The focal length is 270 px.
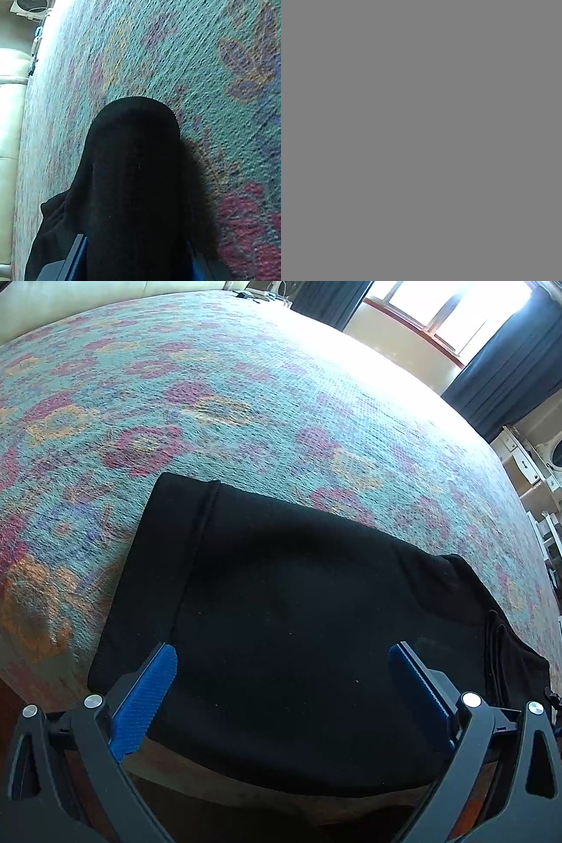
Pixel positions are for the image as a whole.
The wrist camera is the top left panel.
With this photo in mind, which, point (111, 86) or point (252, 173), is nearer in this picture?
point (252, 173)

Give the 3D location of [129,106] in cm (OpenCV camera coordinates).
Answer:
(-0.6, -1.7, 13.2)

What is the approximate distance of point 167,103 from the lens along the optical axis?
0.567ft

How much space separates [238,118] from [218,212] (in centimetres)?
4.5

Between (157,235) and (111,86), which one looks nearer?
(157,235)

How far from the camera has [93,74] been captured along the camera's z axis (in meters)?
0.331

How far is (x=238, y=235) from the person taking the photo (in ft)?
0.344

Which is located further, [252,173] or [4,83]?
[4,83]

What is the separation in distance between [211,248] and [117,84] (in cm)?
17.8

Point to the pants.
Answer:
[136, 161]

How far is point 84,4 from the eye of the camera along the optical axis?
1.667 feet

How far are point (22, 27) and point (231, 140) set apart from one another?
9.575 feet

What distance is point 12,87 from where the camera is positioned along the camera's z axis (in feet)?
5.692

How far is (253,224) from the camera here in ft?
0.326

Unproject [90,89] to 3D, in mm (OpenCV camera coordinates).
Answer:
(-63, -66, 335)

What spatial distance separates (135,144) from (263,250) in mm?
72

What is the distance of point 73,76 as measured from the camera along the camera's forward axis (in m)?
0.440

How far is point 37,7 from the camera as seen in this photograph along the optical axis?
95.74 inches
